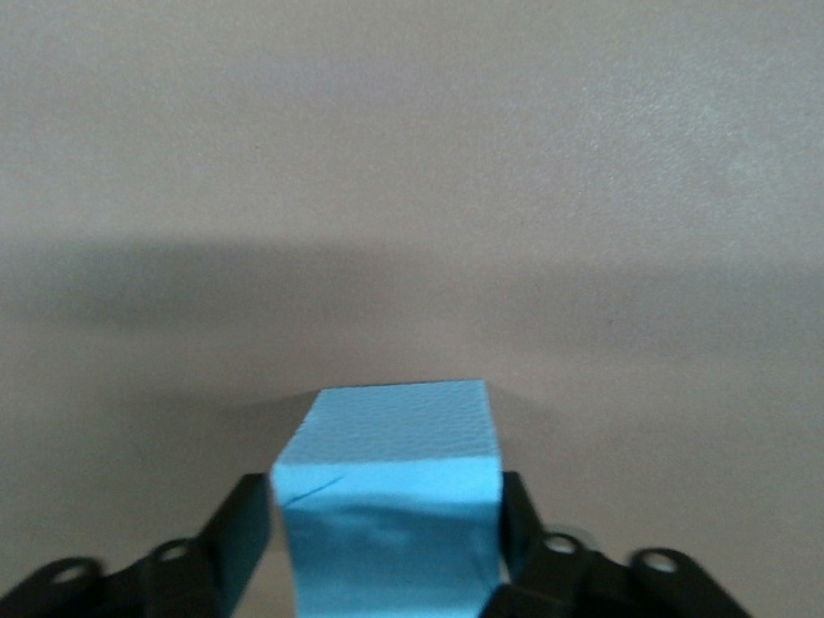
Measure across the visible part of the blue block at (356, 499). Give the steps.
Real span ~ 5.6 cm
Edge pixels: (277, 499), (500, 499)
Span in pixels = 500 - 277 = 223 px
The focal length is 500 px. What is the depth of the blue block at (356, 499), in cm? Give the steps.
Depth = focal length * real span / span in pixels = 500 * 5.6 / 223 = 12.6 cm
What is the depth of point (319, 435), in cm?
13.9
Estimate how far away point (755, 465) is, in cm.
18.0
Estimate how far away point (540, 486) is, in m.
0.18
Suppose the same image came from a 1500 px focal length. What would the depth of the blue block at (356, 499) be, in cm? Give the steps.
Depth = focal length * real span / span in pixels = 1500 * 5.6 / 223 = 37.7 cm
